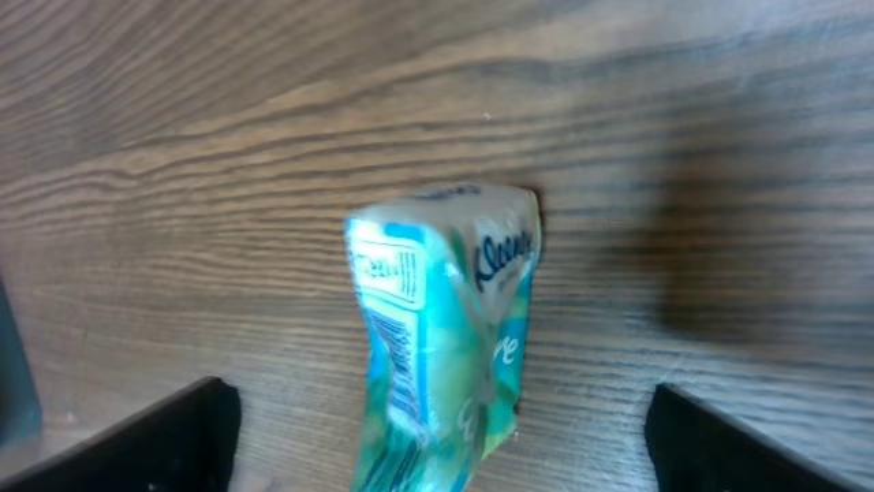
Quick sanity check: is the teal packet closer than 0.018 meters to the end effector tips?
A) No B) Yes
A
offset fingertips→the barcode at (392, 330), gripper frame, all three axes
left by 0.008 meters, then up by 0.020 meters, then back by 0.000 meters
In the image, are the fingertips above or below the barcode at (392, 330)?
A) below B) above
A
